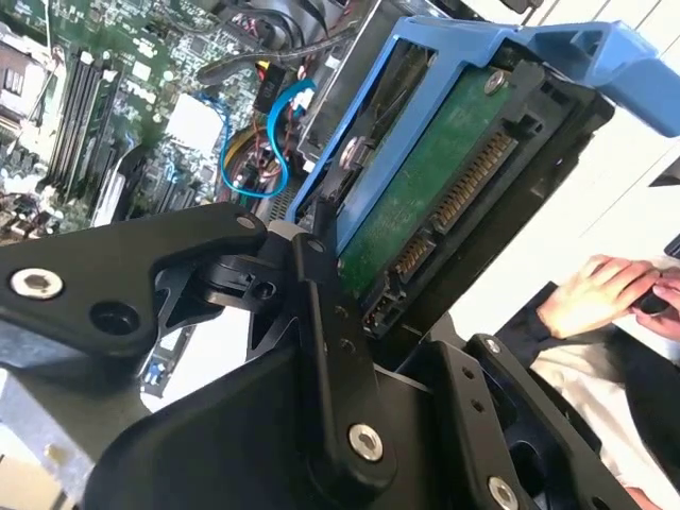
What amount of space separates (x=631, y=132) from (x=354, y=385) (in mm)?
478

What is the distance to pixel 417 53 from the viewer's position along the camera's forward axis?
0.487 feet

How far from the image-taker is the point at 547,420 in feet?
0.320

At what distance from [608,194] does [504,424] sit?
449 mm

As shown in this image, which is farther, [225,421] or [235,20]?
[235,20]

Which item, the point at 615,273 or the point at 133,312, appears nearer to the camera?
the point at 133,312

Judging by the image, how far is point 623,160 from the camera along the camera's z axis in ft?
1.438

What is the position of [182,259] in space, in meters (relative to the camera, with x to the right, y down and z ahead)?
(-0.033, 0.001, 0.088)

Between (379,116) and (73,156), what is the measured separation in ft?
1.199

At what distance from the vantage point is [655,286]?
61.0 cm

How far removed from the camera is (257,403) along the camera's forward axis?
0.071 m

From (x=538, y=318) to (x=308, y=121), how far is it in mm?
539

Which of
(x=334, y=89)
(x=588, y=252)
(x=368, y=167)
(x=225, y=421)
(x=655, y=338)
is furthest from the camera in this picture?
(x=655, y=338)

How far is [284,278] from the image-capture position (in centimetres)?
10.8

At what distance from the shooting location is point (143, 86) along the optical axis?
0.382 m

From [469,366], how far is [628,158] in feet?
1.480

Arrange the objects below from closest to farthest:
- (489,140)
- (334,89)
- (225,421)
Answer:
(225,421) → (489,140) → (334,89)

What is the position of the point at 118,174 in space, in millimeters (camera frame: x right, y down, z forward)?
(-188, -67, 356)

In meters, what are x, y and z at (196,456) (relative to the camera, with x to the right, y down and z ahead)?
(-0.020, 0.028, 0.058)

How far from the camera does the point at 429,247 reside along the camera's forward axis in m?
0.102

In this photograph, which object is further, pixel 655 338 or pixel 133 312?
pixel 655 338

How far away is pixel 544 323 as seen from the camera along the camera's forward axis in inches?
26.06

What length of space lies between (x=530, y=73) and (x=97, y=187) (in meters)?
0.443
